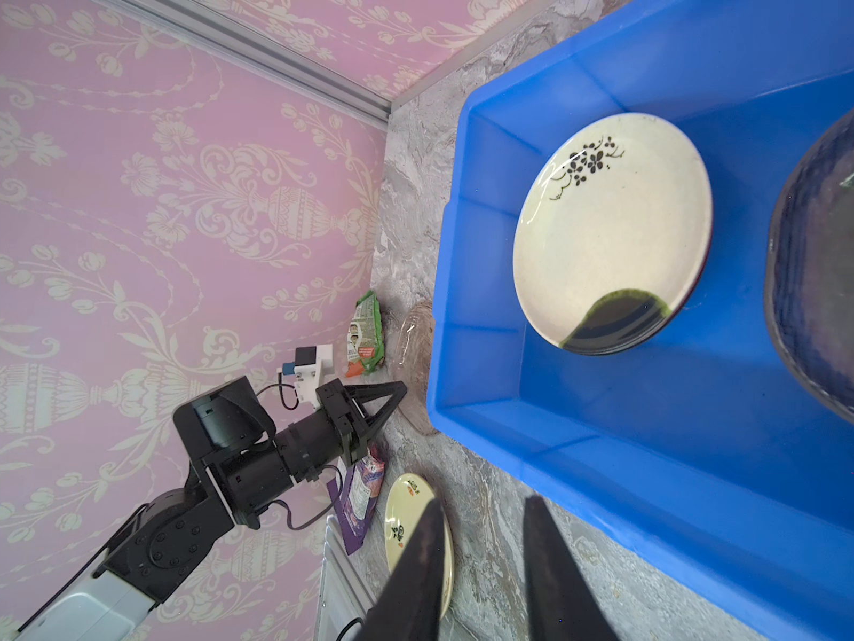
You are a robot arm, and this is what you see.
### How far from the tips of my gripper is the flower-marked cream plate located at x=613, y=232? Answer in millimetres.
Close to 209 millimetres.

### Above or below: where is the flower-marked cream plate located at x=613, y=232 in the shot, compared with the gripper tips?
The flower-marked cream plate located at x=613, y=232 appears above the gripper tips in the shot.

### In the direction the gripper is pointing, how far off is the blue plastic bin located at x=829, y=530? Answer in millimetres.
Still 47 millimetres.

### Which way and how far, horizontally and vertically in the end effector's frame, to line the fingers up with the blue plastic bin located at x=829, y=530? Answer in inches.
Shift 6.6 inches right and 3.1 inches down.

